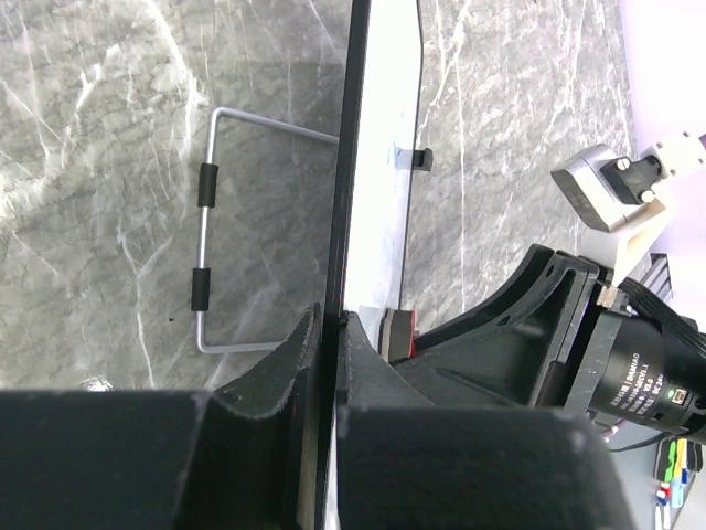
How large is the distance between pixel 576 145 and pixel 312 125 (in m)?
0.394

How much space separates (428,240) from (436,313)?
68mm

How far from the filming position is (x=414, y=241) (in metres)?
0.378

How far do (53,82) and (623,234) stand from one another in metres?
0.293

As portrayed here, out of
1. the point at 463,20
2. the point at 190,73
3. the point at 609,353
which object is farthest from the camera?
the point at 463,20

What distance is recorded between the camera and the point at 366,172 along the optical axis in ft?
0.522

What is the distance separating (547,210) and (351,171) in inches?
17.33

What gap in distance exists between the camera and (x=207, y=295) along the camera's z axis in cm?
26.7

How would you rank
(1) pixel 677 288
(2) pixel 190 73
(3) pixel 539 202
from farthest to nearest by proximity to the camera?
1. (1) pixel 677 288
2. (3) pixel 539 202
3. (2) pixel 190 73

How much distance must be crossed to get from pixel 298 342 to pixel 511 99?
435mm

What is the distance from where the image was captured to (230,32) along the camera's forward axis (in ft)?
0.882

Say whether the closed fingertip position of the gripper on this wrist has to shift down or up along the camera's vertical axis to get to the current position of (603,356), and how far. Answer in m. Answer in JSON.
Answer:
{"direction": "down", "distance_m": 0.024}

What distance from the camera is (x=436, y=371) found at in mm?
237

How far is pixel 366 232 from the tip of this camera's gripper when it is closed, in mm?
40

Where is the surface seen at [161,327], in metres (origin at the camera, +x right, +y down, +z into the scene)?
(-0.113, 0.035, 0.255)

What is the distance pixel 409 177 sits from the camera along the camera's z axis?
0.334m

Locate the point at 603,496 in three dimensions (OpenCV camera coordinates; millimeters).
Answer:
(18, 16, 30)

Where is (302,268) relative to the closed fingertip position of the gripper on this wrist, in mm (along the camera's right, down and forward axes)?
(-29, -17, 162)

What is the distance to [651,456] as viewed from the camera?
785 millimetres

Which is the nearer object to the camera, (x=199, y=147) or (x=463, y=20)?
(x=199, y=147)

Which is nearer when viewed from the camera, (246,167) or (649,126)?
(246,167)

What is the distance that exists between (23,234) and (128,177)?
0.191 ft

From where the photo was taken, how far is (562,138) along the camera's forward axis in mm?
519

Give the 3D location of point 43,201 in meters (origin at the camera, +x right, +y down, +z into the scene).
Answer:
(-0.156, -0.034, 0.217)

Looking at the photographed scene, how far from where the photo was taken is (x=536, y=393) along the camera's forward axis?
0.213m

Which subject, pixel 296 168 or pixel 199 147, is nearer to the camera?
pixel 199 147

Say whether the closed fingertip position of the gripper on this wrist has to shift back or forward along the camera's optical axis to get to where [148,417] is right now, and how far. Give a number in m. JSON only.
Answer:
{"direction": "back", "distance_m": 0.116}
